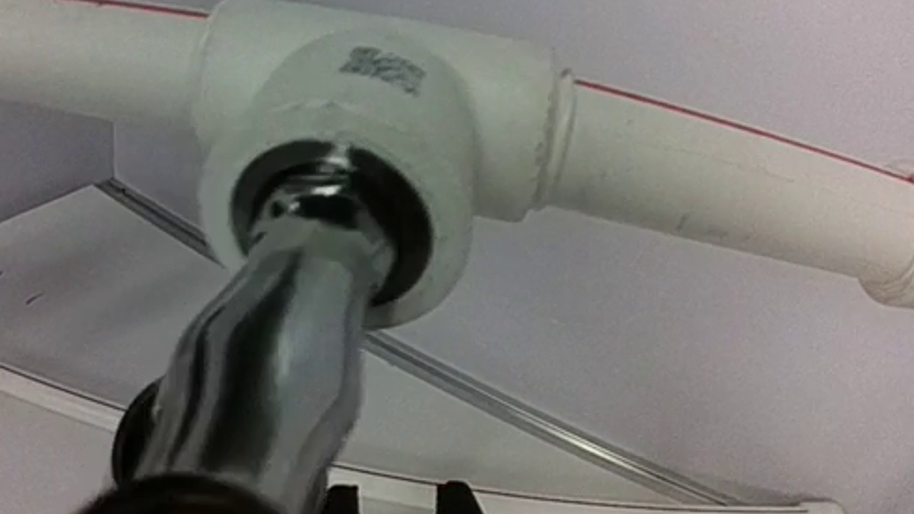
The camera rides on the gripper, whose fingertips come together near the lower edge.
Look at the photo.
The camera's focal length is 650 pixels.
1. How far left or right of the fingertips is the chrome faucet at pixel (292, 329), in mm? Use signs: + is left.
13
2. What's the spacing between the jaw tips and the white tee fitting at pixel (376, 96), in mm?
63
